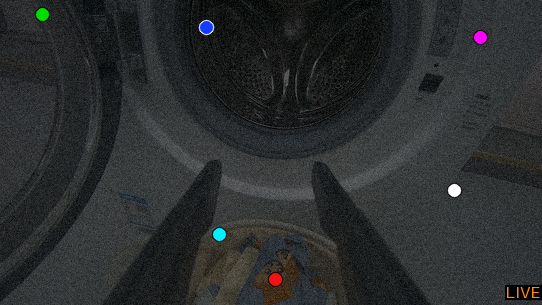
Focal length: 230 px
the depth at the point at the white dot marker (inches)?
About 35.5 inches.
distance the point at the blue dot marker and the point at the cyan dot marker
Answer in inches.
About 20.5 inches.
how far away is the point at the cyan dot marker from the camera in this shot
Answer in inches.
About 15.7 inches.
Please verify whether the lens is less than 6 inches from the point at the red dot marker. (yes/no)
No.
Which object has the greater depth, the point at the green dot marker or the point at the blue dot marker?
The point at the blue dot marker.
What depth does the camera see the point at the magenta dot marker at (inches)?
About 9.2 inches.
